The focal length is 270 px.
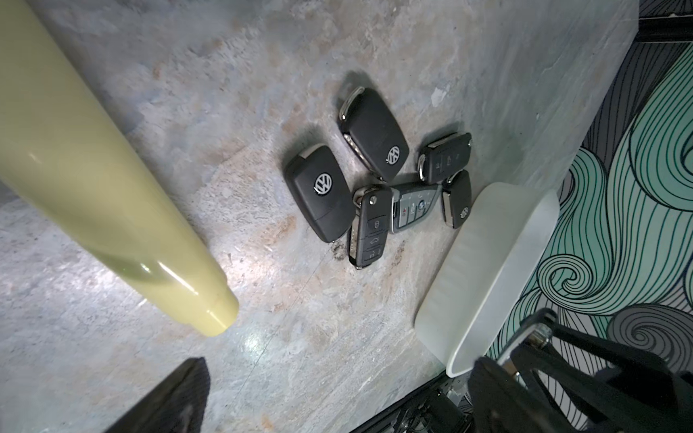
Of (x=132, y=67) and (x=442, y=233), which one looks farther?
(x=442, y=233)

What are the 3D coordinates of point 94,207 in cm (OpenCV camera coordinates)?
(-8.3, -0.3, 8.6)

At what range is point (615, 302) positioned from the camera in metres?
0.613

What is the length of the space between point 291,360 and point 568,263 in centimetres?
72.1

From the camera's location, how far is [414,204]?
0.243 m

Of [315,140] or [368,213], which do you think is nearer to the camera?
[315,140]

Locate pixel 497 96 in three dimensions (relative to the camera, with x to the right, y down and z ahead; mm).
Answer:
(160, -120, 294)

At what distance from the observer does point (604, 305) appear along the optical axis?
62.4 cm

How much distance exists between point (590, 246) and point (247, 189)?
0.790 m

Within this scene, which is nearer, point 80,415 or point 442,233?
point 80,415

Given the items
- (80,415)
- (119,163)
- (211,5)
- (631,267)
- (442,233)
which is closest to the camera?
(119,163)

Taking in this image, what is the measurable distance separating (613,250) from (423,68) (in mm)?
690

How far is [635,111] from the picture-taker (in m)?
0.598

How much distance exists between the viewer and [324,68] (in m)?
0.155

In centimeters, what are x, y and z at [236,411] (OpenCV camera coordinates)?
(-8.6, 14.3, 21.0)

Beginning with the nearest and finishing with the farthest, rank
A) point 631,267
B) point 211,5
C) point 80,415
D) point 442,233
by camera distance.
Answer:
point 211,5 < point 80,415 < point 442,233 < point 631,267

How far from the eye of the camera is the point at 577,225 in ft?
2.156

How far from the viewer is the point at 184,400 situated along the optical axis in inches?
3.12

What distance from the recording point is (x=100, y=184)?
0.279ft

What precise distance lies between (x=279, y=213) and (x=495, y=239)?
24.9 centimetres

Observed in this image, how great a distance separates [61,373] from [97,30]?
5.60 inches

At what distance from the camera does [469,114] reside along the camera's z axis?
27.1 centimetres

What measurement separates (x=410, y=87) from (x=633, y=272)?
710 mm
